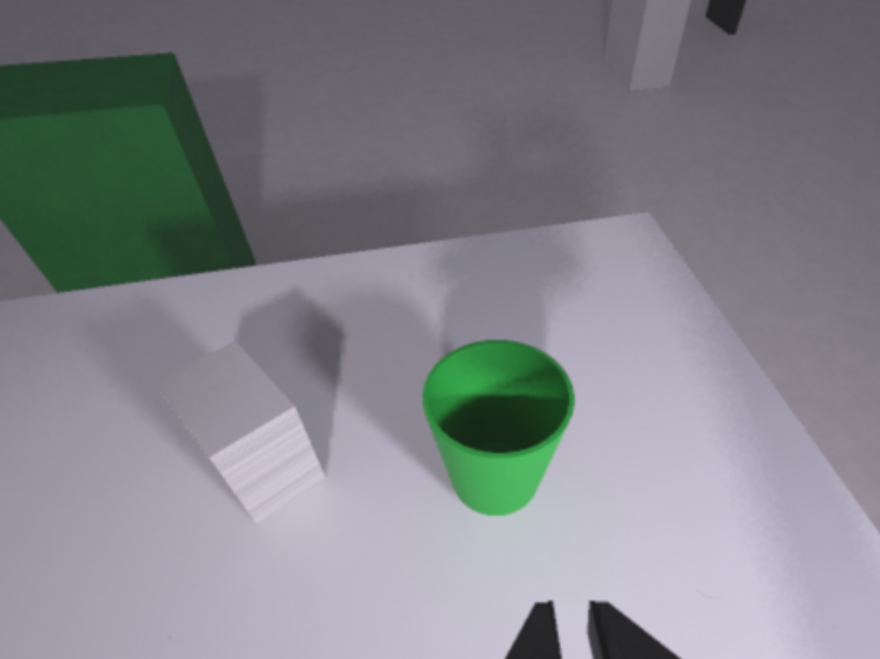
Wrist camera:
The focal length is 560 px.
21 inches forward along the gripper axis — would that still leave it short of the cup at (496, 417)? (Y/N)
N
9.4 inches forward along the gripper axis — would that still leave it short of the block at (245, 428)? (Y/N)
N
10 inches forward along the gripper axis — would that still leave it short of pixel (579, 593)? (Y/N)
N
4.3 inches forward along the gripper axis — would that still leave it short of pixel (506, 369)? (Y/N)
Y
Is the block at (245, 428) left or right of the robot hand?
Left
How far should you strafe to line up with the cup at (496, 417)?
Left 0.014 meters
